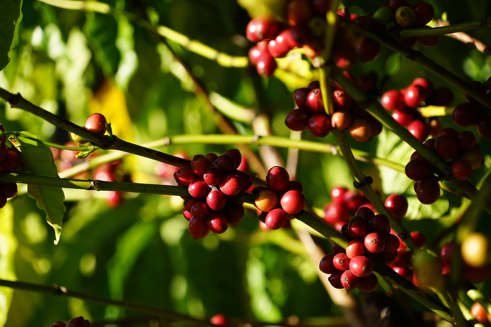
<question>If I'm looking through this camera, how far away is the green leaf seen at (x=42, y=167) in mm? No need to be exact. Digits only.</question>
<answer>349</answer>
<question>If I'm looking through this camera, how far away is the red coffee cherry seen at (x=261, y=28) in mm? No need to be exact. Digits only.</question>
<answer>324</answer>
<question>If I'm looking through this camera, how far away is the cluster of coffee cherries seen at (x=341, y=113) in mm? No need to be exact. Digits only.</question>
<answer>348</answer>
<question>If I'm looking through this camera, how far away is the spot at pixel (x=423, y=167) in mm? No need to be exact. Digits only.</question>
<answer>358</answer>
